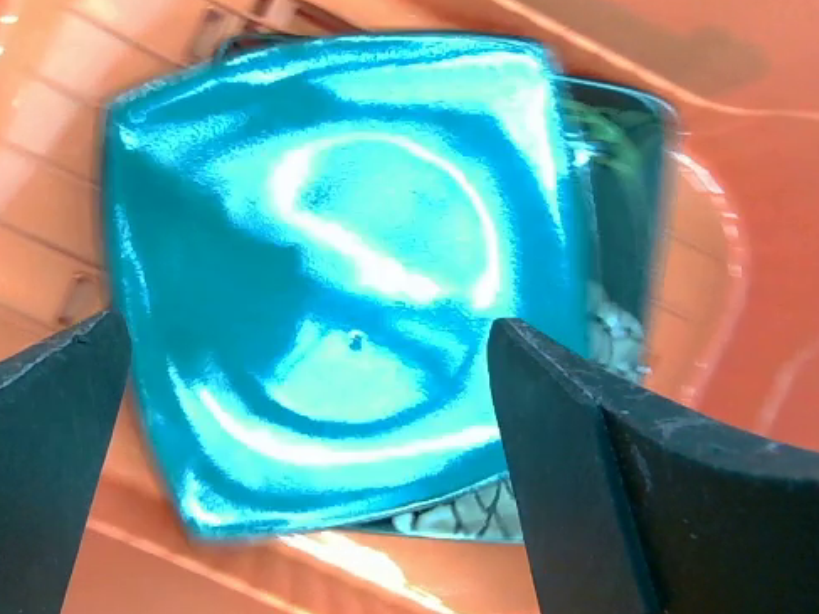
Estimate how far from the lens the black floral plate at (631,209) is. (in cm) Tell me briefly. Roughly 27.8 cm.
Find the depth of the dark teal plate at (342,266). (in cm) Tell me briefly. Maybe 23.0 cm.
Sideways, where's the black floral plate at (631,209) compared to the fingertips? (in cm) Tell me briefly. 13.3 cm right or so.
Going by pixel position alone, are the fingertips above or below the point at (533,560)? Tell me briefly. In the image, the fingertips are above the point at (533,560).
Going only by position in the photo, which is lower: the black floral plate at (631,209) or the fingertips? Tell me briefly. The fingertips are lower in the photo.
